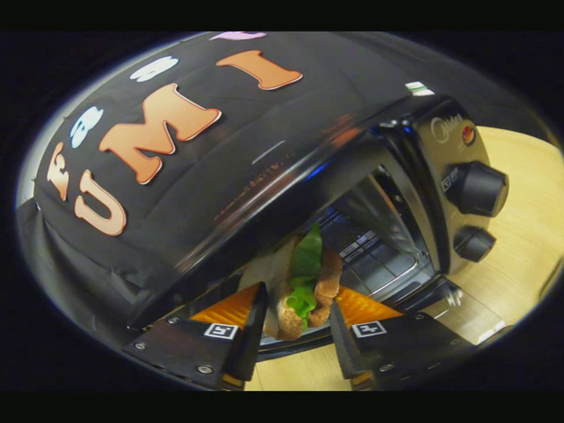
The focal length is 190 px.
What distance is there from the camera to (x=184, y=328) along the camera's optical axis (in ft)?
0.207

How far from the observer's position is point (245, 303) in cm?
10.4

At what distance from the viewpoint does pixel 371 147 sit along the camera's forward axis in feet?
0.228

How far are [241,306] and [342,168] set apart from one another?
0.333 ft

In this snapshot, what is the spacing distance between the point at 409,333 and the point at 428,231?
0.077 meters

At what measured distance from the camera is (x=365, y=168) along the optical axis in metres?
0.075

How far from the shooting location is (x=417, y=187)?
7.6cm

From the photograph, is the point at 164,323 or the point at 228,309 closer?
the point at 164,323

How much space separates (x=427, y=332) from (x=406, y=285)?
0.122 meters

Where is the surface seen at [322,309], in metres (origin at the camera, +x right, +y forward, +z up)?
(0.024, 0.102, -0.070)

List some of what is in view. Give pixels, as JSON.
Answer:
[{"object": "lowered door", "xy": [466, 314]}, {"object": "sandwich", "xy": [302, 288]}, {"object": "rack", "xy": [378, 258]}, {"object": "open oven", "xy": [278, 194]}]

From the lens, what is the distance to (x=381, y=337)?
0.170 ft

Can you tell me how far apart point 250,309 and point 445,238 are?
139 millimetres

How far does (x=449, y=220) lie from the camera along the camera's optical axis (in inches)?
3.40

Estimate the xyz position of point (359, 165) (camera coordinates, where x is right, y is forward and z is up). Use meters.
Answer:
(0.032, 0.074, 0.022)

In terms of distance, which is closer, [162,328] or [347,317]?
[162,328]

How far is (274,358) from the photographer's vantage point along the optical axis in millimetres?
185
